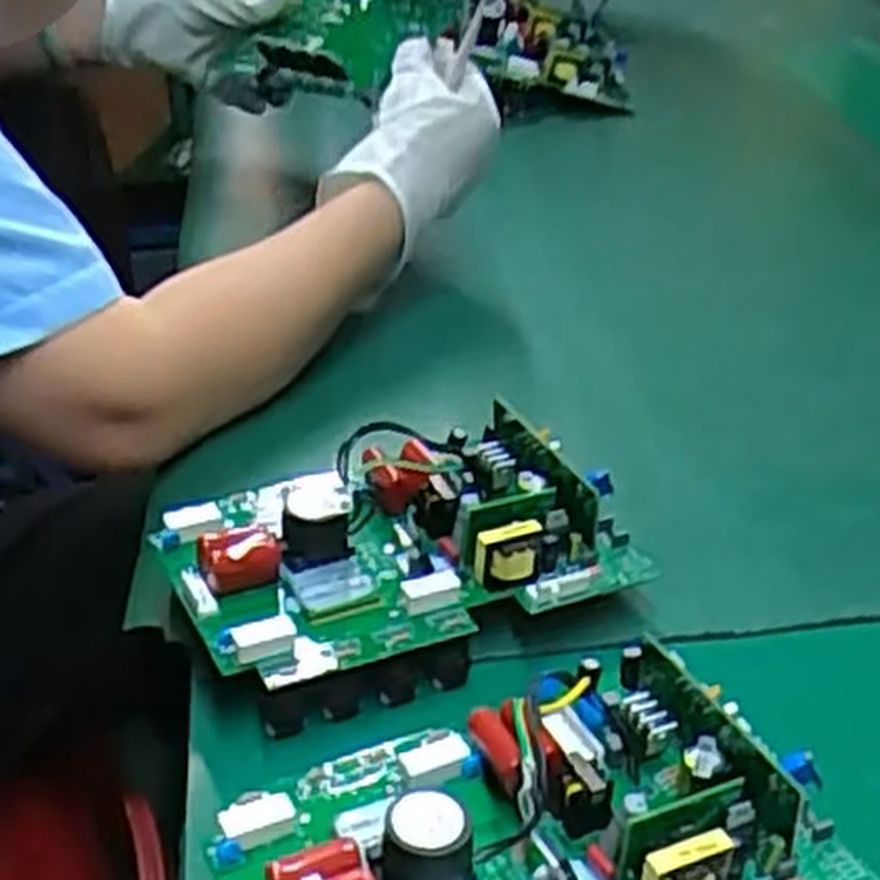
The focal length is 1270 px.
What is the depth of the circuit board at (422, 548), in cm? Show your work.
Endpoints: (198, 647), (605, 474)
Physical size ≈ 17.9 cm
Size in the image = √((605 − 198)² + (647 − 474)²) = 442 px
Distance from the camera = focal length × physical size ÷ size in the image = 1270 × 17.9 ÷ 442 = 51.4 cm
